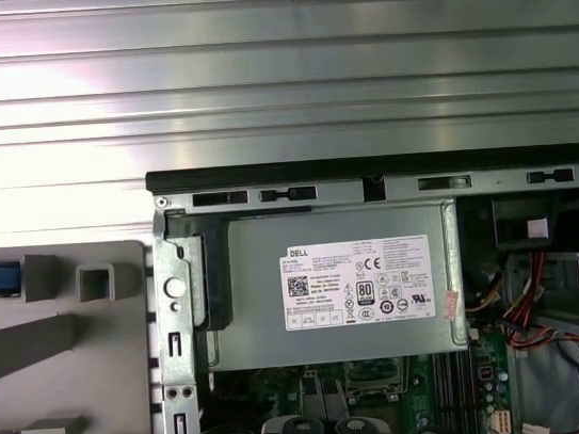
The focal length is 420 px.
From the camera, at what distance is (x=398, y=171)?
0.689 feet

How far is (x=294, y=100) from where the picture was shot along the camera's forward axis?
38.5cm

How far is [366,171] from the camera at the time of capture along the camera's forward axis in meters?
0.210

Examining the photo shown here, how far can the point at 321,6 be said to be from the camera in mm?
393

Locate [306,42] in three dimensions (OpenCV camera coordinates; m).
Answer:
(0.016, -0.159, 0.390)

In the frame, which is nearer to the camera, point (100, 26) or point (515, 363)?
point (515, 363)

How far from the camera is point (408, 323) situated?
21.3 centimetres

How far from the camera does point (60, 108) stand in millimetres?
382

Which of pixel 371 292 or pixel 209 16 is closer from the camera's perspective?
pixel 371 292

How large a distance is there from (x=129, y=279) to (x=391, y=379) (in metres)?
0.234

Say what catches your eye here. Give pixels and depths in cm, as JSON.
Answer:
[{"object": "grey fixture", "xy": [50, 338], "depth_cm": 32.4}, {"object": "power supply", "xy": [337, 295], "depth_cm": 21.4}, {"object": "table", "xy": [274, 102], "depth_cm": 38.5}]

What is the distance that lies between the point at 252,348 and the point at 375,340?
0.207 feet

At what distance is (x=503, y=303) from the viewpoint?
1.133 feet

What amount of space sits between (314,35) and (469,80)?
14.9cm

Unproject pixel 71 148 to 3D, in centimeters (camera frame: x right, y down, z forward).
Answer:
(-19.4, -6.1, 37.9)

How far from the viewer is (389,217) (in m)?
0.217

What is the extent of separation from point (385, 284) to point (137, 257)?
237 millimetres
